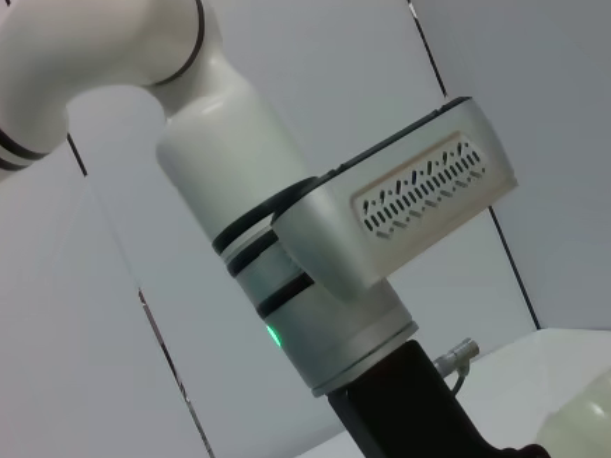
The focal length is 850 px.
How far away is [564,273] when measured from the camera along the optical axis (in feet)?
3.047

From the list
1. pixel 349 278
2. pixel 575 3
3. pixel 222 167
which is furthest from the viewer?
pixel 575 3

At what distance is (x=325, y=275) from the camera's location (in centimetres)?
35.2

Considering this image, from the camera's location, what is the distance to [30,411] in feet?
2.889

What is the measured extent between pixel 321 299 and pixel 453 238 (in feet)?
2.173

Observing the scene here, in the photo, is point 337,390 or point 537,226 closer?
point 337,390

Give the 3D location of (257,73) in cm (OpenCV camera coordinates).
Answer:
(-5.3, -17.2, 95.4)

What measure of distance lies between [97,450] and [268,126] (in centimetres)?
59.7

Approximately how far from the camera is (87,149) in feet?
2.984

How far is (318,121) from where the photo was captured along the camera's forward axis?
3.178 ft

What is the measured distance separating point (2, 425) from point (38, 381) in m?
0.053

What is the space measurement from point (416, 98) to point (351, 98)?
0.269 ft

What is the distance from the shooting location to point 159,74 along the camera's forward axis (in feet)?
1.314

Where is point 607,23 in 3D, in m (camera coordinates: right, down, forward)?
(0.260, -0.178, 0.725)

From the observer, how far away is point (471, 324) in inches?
39.40

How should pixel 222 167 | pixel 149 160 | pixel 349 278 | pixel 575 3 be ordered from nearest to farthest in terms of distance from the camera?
1. pixel 349 278
2. pixel 222 167
3. pixel 575 3
4. pixel 149 160

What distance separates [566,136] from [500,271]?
0.233 m

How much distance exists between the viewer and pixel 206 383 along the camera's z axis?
0.927 metres

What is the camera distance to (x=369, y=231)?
1.137ft

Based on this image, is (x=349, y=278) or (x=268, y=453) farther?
(x=268, y=453)

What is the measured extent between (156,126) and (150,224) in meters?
0.105

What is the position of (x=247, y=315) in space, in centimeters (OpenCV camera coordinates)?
(-6.4, 9.7, 94.4)

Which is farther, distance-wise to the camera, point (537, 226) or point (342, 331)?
point (537, 226)
